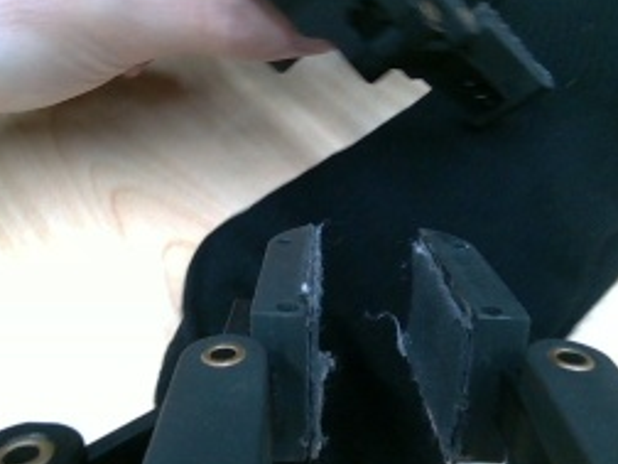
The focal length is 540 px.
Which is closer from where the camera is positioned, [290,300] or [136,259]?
[290,300]

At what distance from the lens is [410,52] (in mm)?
121

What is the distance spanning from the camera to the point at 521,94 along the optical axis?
0.490 feet

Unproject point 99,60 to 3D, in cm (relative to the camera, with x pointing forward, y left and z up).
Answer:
(15.0, 5.8, 4.7)

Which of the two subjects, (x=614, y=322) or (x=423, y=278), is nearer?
(x=423, y=278)

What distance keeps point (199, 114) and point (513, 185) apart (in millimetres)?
109

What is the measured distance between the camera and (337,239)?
13.6cm

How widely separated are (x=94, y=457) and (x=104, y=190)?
0.421 feet

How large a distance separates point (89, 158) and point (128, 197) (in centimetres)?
2.4

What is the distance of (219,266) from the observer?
14.5 cm

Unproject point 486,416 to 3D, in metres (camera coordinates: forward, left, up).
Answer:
(0.073, -0.025, -0.026)

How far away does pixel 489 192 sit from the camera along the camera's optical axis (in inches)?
6.01

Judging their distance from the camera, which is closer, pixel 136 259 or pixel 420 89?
pixel 136 259

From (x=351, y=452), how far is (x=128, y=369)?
2.75 inches

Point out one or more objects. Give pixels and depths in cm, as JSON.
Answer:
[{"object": "sock", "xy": [565, 170], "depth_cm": 15.9}]

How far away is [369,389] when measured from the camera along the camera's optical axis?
10.8cm

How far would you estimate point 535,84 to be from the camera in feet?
0.48

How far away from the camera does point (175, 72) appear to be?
8.09 inches
